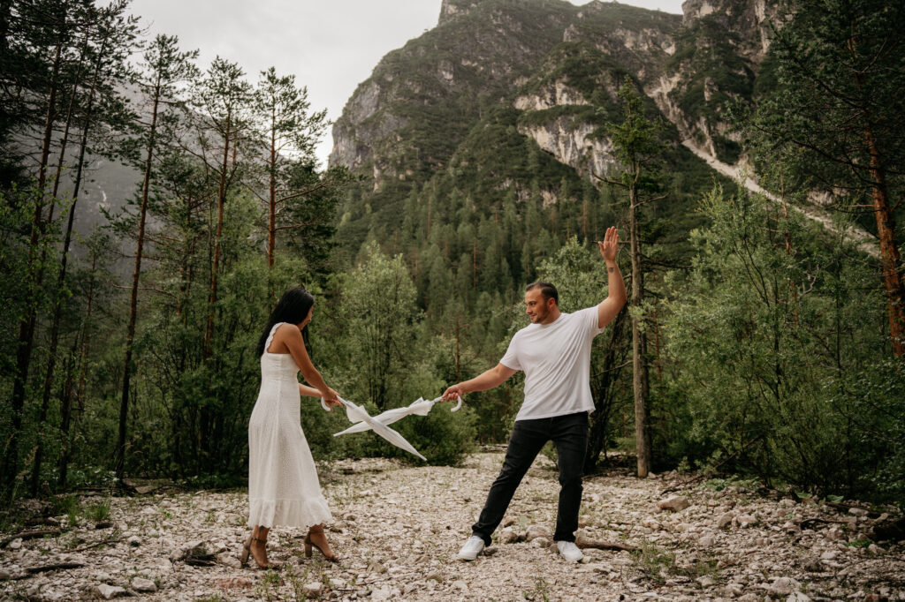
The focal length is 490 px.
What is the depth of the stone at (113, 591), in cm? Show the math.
Endpoints: (95, 588), (126, 594)
Physical size ≈ 23.8 cm
Apparent size = √((126 - 95)² + (594 - 588)²) = 32 px
Depth = focal length × physical size / apparent size = 490 × 23.8 / 32 = 364.4 cm
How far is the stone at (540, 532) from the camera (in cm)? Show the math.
Endpoints: (526, 535), (551, 532)
Physical size ≈ 30.2 cm
Apparent size = √((551 - 526)² + (535 - 532)²) = 25 px
Depth = focal length × physical size / apparent size = 490 × 30.2 / 25 = 591.9 cm
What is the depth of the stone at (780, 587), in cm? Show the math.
Endpoints: (766, 588), (798, 588)
Physical size ≈ 24.1 cm
Apparent size = 798 - 766 = 32 px
Depth = focal length × physical size / apparent size = 490 × 24.1 / 32 = 369.0 cm
